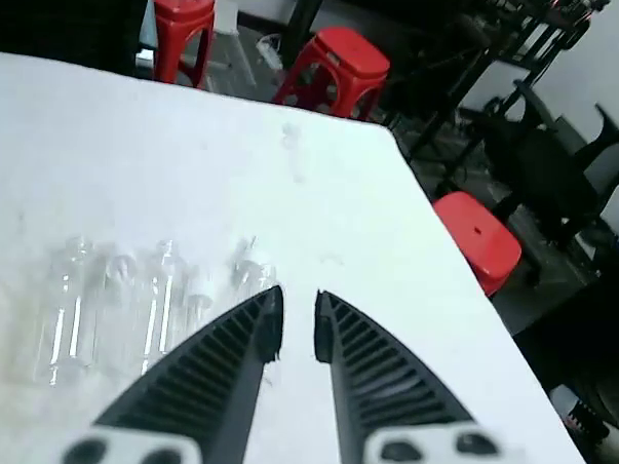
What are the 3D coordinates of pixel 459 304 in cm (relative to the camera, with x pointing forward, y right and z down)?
(51.7, 16.9, 8.2)

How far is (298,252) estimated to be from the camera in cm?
47.2

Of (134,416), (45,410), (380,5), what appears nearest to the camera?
(134,416)

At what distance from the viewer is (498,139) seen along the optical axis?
1661 mm

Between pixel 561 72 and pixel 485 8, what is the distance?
58.2 centimetres

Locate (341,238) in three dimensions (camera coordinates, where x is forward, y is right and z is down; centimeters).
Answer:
(51.0, 3.5, 0.7)

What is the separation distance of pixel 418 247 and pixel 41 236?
0.388 m

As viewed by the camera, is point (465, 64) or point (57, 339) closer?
point (57, 339)

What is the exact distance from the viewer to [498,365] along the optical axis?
480 millimetres

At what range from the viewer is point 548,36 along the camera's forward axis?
181.9 centimetres

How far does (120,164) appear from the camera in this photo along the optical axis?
454mm

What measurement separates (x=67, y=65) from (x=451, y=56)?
1.890m

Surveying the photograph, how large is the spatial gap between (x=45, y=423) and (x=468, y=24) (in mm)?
2008

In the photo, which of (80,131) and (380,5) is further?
(380,5)

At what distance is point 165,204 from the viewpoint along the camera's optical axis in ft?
1.458

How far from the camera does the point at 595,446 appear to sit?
53.38 inches

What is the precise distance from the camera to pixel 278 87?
6.975 ft

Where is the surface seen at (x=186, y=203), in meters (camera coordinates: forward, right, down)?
(0.455, -0.120, -0.028)

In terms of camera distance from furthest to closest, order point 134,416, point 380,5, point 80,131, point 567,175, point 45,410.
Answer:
1. point 380,5
2. point 567,175
3. point 80,131
4. point 45,410
5. point 134,416

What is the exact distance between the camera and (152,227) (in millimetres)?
423

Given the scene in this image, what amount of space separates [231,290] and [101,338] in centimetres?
11.1

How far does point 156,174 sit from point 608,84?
215.7 cm
